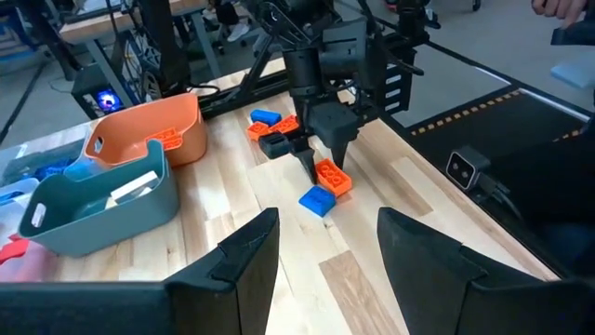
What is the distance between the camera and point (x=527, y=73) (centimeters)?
approximately 216.4 centimeters
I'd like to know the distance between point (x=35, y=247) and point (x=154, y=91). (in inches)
approximately 13.7 inches
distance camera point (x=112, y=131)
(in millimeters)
approximately 619 millimeters
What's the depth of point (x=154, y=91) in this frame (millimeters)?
approximately 628 millimeters
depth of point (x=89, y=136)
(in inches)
approximately 22.4 inches
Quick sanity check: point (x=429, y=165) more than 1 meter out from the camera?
no
